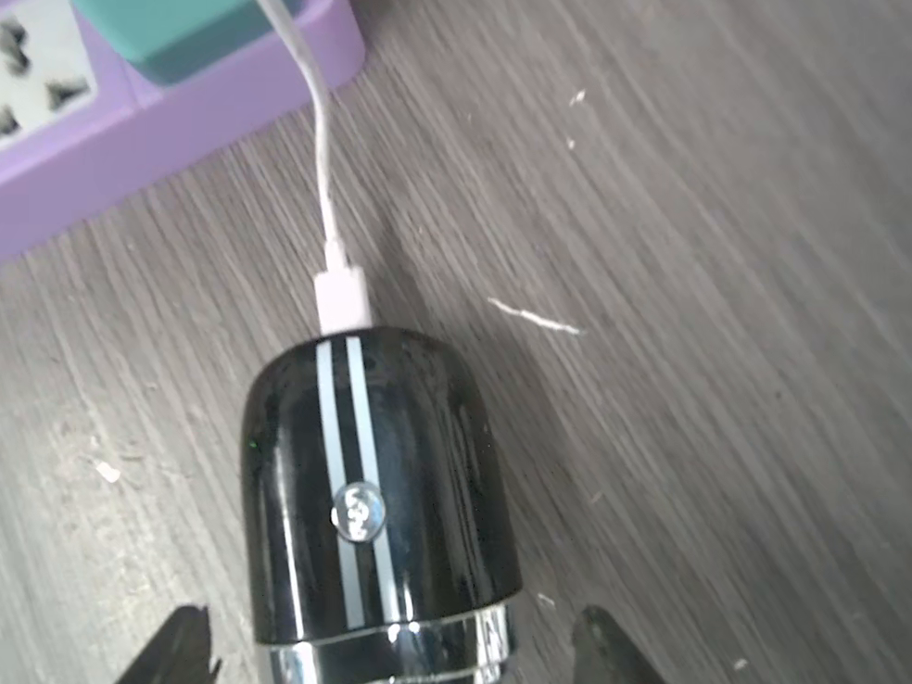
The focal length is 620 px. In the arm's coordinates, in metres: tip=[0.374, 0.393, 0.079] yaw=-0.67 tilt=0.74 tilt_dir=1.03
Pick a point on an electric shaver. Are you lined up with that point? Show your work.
Electric shaver: at (381, 500)
Going straight down, the gripper lands at: (431, 605)
Gap right in the image ≈ -0.009 m
Gap up in the image ≈ 0.017 m
Image right, in the arm's axes = (cos(yaw), sin(yaw)) = (cos(-0.67), sin(-0.67)) = (0.784, -0.621)
Image up, in the arm's axes = (-sin(yaw), cos(yaw)) = (0.621, 0.784)
Move = gap right · image right + gap up · image up = -0.009 · (0.784, -0.621) + 0.017 · (0.621, 0.784) = (0.004, 0.019) m
Target = tip + move = (0.374, 0.393) + (0.004, 0.019) = (0.378, 0.412) m
Length of the move = √(0.004² + 0.019²) = 0.019 m
Lined up (within 0.02 m)? 0.019 < 0.02, so yes
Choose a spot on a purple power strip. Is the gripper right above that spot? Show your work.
Purple power strip: at (15, 172)
Going straight down, the gripper lands at: (431, 605)
Gap right in the image ≈ -0.099 m
Gap up in the image ≈ 0.086 m
Image right, in the arm's axes = (cos(yaw), sin(yaw)) = (cos(-0.67), sin(-0.67)) = (0.784, -0.621)
Image up, in the arm's axes = (-sin(yaw), cos(yaw)) = (0.621, 0.784)
Move = gap right · image right + gap up · image up = -0.099 · (0.784, -0.621) + 0.086 · (0.621, 0.784) = (-0.024, 0.129) m
Target = tip + move = (0.374, 0.393) + (-0.024, 0.129) = (0.350, 0.522) m
Length of the move = √((-0.024)² + 0.129²) = 0.131 m
Lined up (within 0.02 m)? 0.131 ≥ 0.02, so no
